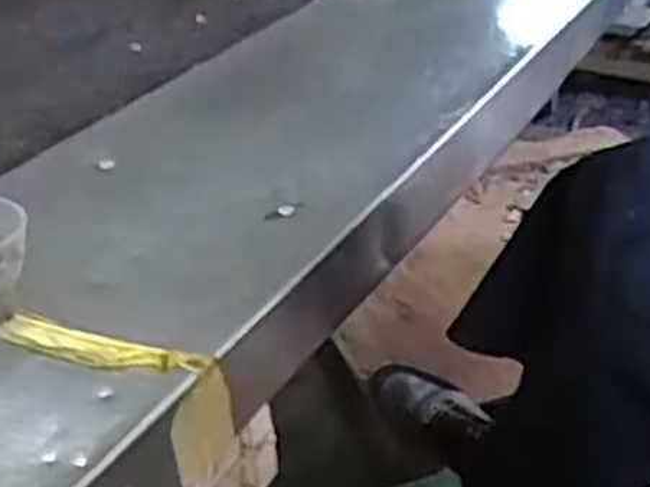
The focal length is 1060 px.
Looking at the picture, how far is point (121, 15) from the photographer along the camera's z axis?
3.324 feet

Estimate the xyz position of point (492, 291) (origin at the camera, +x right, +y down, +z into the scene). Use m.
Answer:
(0.173, 0.050, 1.082)

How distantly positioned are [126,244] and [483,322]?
0.57m

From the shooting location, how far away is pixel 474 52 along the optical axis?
34.54 inches

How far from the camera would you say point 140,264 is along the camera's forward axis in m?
0.61

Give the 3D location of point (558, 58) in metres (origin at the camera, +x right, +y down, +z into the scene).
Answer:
(0.207, -0.164, 0.926)

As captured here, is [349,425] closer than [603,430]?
No

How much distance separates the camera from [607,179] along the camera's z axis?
3.278 ft

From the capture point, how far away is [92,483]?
440 millimetres

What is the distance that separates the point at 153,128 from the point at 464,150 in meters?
0.22

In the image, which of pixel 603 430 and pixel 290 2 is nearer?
pixel 603 430

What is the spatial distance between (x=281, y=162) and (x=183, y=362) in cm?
22.1

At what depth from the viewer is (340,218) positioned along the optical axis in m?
0.64

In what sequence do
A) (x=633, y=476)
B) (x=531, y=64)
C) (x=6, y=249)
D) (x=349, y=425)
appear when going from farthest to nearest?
(x=349, y=425) → (x=633, y=476) → (x=531, y=64) → (x=6, y=249)

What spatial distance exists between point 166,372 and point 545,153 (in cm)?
158.7

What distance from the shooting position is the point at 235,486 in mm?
821

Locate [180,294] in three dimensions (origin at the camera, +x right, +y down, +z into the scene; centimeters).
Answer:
(-7.9, 2.8, 59.3)

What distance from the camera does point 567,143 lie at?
2.06 metres

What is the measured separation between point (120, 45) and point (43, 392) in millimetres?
546

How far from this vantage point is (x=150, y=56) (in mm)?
976

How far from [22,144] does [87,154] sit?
119mm

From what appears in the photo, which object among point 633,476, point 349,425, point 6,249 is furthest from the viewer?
point 349,425

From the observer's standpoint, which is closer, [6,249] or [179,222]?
[6,249]
